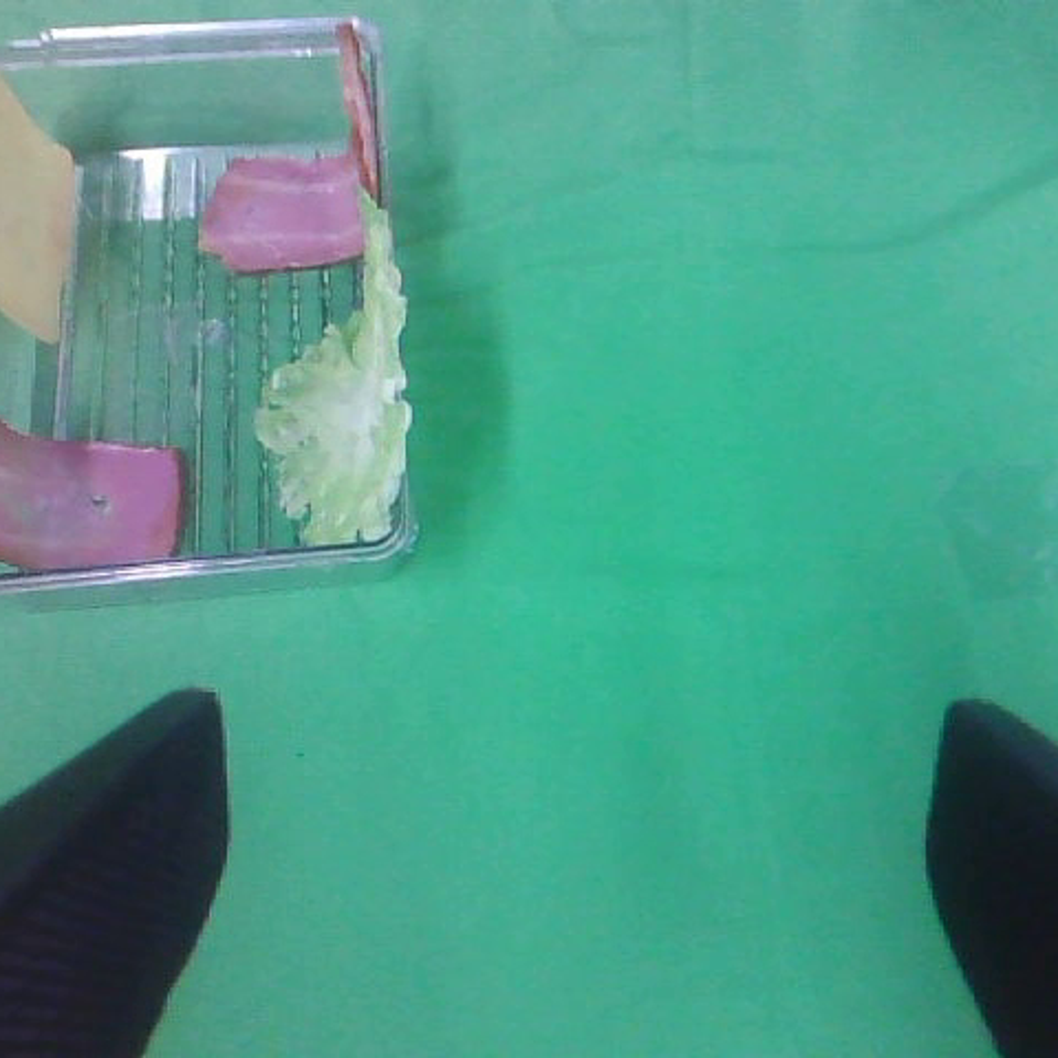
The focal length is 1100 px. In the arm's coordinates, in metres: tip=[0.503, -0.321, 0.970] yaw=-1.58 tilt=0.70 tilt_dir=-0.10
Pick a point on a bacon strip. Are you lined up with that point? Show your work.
Bacon strip: at (16, 497)
Where the gripper would land, going straight down: (510, 835)
Offset right in the picture ≈ -0.149 m
Offset up in the picture ≈ 0.097 m
Picture right, in the arm's axes = (cos(yaw), sin(yaw)) = (cos(-1.58), sin(-1.58)) = (-0.009, -1.000)
Picture up, in the arm's axes = (-sin(yaw), cos(yaw)) = (1.000, -0.009)
Move = offset right × picture right + offset up × picture up = -0.149 × (-0.009, -1.000) + 0.097 × (1.000, -0.009) = (0.098, 0.148) m
New position = tip + move = (0.503, -0.321) + (0.098, 0.148) = (0.601, -0.173) m
Length of the move = √(0.098² + 0.148²) = 0.178 m
Lined up (within 0.02 m)? 0.178 ≥ 0.02, so no
